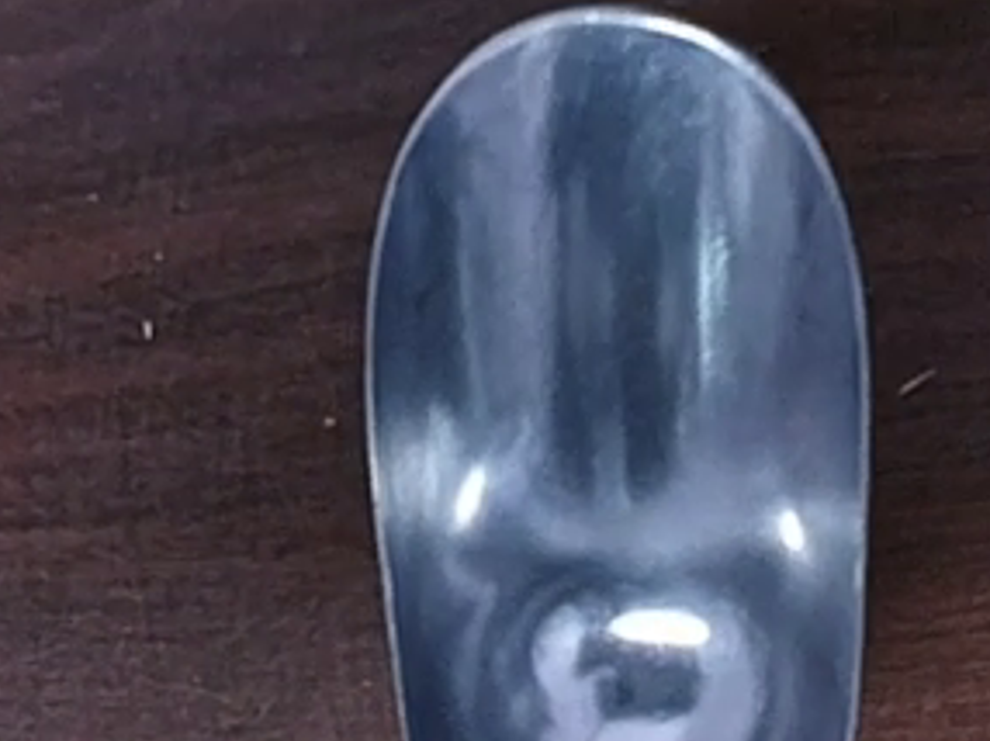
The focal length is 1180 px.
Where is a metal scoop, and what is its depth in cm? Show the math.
Position in the image: (617, 330)
Edges: (385, 578), (860, 578)
Size in pixels = 860 - 385 = 475 px
Real size ≈ 5.7 cm
Distance = focal length · real size / size in pixels = 1180 · 5.7 / 475 = 14.2 cm
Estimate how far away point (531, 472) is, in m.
0.14
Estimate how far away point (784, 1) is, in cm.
19.8
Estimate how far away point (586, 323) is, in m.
0.14
